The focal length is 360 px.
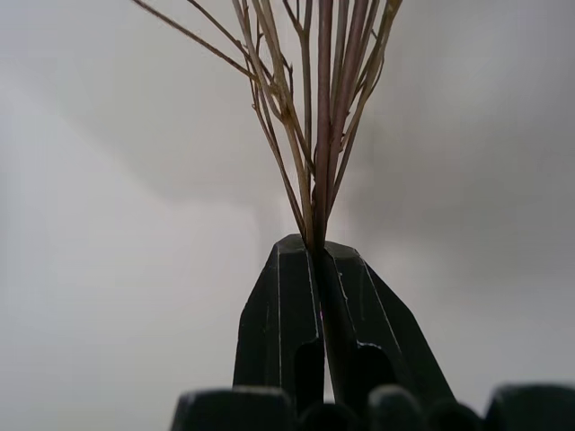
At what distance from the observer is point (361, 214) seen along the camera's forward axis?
5.13 inches

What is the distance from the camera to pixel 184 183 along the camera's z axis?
0.138 meters

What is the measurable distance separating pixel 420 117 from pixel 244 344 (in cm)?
9.6

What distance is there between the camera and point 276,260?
7.8 cm

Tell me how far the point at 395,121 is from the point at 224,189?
6.7 centimetres

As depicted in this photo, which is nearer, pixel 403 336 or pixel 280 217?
pixel 403 336

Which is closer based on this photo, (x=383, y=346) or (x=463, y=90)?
(x=383, y=346)

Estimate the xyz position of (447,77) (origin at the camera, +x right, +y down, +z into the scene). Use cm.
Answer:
(5.3, -4.4, 11.3)

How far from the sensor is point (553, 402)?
0.148 feet

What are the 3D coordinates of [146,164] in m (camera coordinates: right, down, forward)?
(-0.054, -0.019, 0.138)

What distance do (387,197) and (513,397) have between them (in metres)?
0.089

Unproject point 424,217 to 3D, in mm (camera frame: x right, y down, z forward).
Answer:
(51, 1, 129)

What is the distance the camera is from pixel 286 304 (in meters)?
0.066

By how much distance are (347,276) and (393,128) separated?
6.7 centimetres

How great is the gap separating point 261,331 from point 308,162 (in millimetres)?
43

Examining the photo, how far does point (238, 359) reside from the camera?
6.1 centimetres

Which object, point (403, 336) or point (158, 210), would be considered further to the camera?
point (158, 210)

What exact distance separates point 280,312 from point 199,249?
0.086 meters

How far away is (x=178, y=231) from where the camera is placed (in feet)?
0.469

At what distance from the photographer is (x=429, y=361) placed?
0.062 metres

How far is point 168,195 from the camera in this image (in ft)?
0.459
